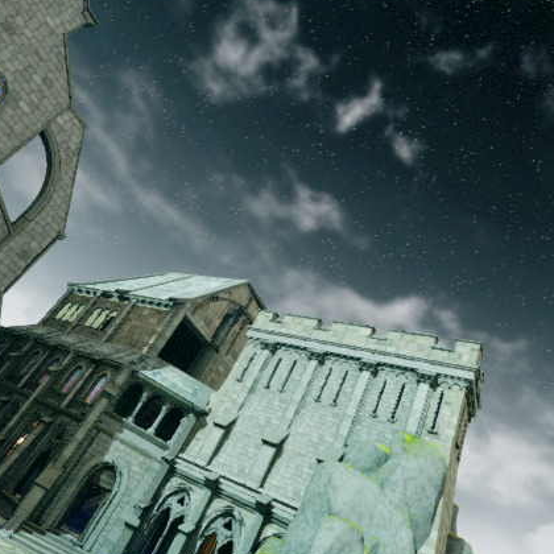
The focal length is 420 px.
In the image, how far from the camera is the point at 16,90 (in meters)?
23.7

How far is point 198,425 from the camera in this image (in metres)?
24.0

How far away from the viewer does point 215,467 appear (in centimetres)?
2149

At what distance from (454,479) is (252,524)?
996cm

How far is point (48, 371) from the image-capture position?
25.6 m

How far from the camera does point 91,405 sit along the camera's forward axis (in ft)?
75.8

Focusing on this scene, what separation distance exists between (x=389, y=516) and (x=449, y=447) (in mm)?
4522

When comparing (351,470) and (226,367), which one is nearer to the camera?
(351,470)

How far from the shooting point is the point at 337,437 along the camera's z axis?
2040 centimetres

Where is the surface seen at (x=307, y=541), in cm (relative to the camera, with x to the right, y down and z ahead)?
(125, 1063, 1612)

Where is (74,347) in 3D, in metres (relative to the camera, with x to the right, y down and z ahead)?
(-13.21, 4.73, 27.39)

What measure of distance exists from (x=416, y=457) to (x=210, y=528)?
10.5 metres

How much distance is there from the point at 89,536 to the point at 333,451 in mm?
12780

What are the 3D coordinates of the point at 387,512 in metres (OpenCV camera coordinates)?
(4.35, 9.33, 15.95)

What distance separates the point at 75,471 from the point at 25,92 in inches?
810

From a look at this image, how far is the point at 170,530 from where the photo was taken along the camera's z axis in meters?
23.3

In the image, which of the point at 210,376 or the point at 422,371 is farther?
the point at 210,376

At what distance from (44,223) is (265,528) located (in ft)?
67.9

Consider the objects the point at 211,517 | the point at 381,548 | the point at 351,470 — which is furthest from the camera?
the point at 211,517

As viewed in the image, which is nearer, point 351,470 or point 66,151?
point 351,470

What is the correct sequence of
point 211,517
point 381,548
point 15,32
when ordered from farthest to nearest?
point 15,32 → point 211,517 → point 381,548

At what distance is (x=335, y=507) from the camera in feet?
53.4

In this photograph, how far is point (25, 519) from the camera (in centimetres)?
1896
